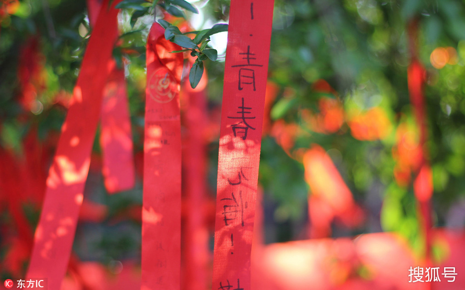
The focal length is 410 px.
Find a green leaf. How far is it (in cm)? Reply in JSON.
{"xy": [210, 32], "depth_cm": 34.2}
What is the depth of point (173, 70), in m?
0.342
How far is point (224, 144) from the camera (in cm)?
30.7
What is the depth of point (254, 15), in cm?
30.5
